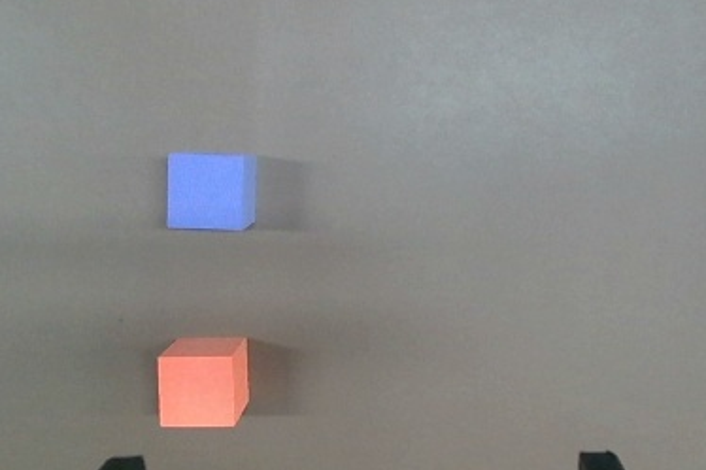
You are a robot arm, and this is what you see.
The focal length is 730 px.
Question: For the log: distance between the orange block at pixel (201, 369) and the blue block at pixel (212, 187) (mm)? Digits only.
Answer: 151

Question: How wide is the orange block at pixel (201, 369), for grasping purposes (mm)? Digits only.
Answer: 73

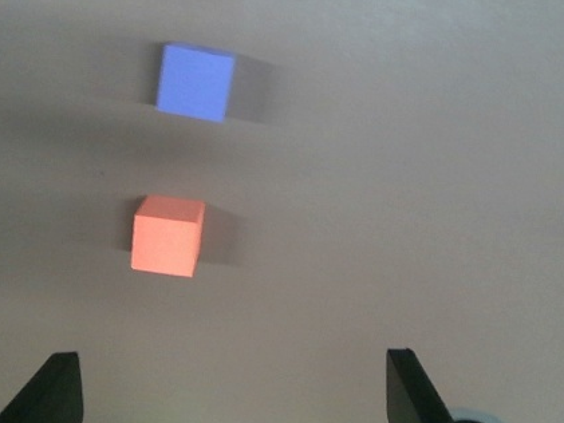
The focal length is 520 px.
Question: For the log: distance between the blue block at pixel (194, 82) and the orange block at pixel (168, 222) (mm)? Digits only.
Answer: 143

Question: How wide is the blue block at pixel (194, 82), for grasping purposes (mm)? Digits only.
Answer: 62

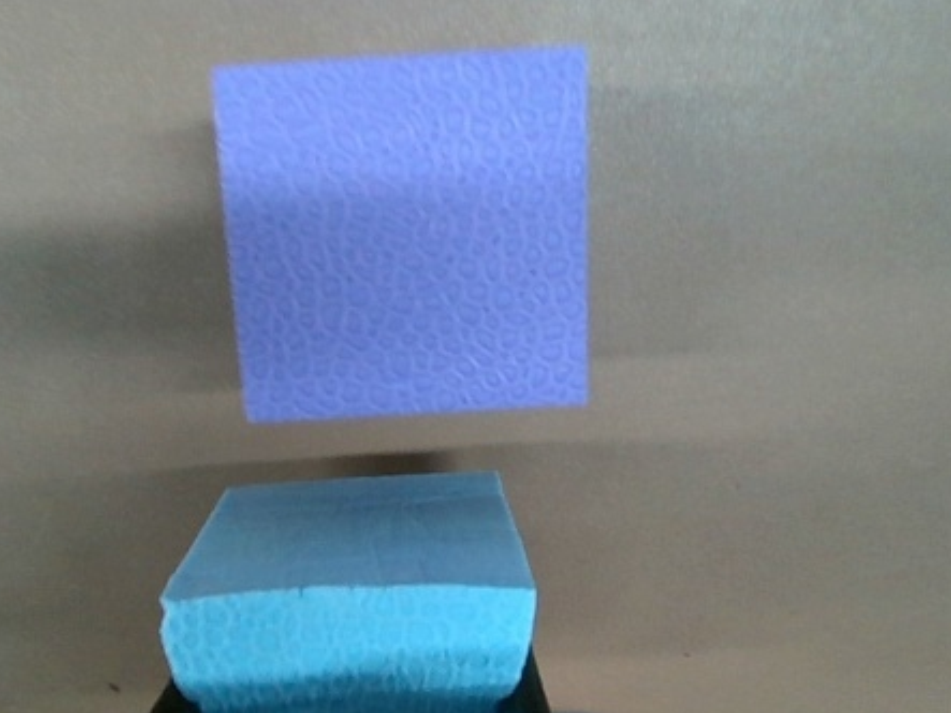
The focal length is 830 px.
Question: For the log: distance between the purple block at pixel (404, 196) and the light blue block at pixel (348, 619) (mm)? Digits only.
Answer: 68

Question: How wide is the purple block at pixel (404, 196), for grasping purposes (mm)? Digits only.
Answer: 57

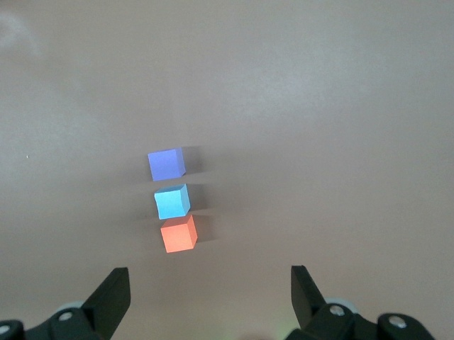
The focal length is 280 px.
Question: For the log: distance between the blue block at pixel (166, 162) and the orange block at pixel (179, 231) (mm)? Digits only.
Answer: 158

